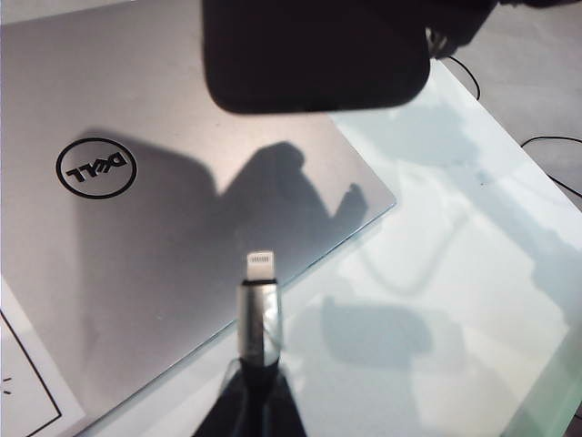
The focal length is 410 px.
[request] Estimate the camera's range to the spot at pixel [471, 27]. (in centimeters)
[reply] 17.5
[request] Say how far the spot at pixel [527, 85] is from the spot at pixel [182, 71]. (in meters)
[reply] 1.939
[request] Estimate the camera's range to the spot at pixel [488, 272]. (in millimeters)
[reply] 322
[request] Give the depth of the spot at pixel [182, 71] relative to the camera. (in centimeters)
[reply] 28.4
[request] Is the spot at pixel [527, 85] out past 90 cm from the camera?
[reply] Yes.
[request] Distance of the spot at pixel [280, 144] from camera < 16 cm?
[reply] No.
